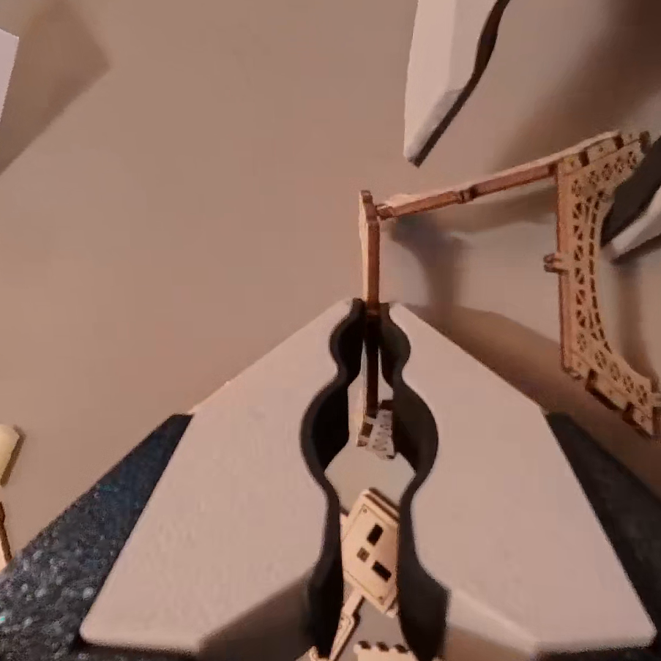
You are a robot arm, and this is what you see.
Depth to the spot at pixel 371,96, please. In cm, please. Roughly 17.8 centimetres.
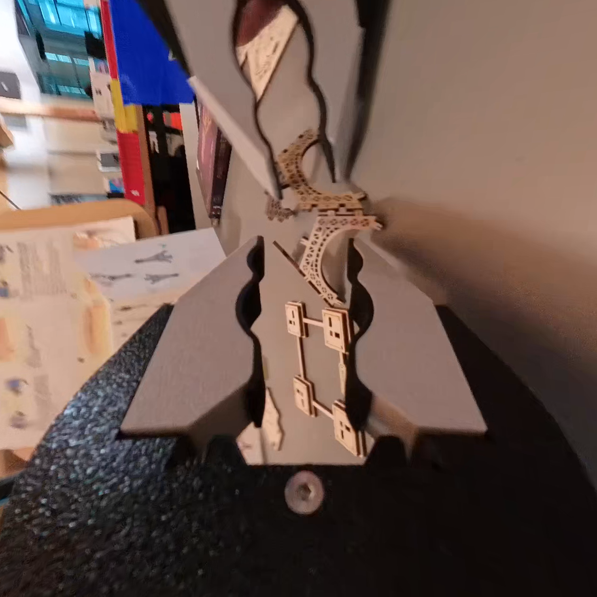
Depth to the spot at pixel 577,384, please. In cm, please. Roughly 8.5 centimetres.
